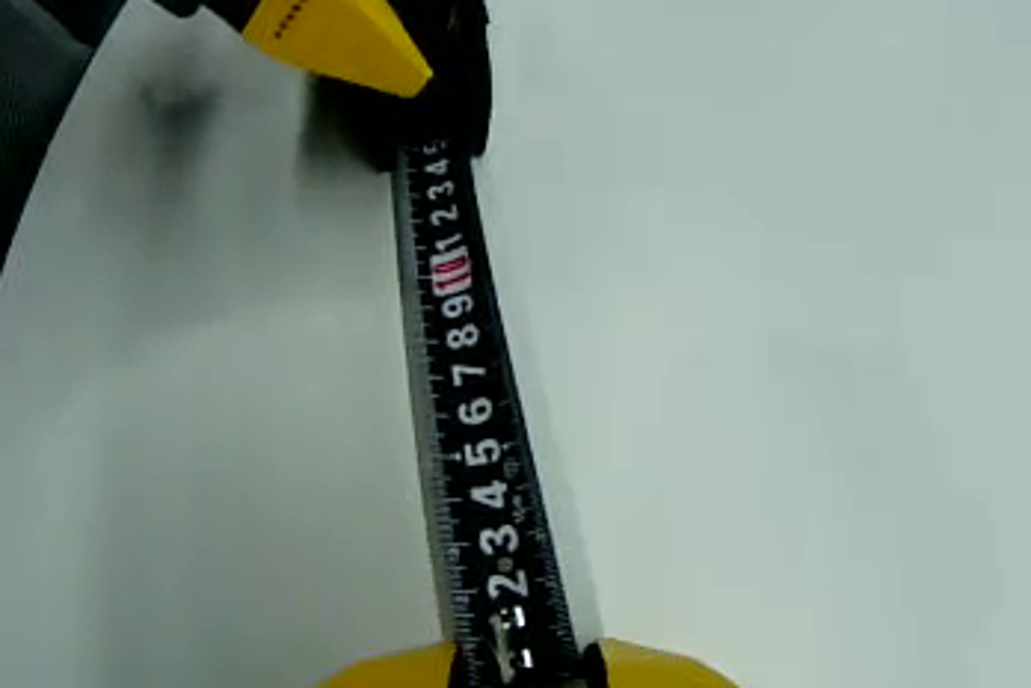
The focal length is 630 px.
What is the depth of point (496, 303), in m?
0.158
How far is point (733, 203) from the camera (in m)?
0.185
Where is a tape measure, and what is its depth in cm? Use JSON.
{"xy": [493, 544], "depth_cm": 12.4}
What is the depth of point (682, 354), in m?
0.161
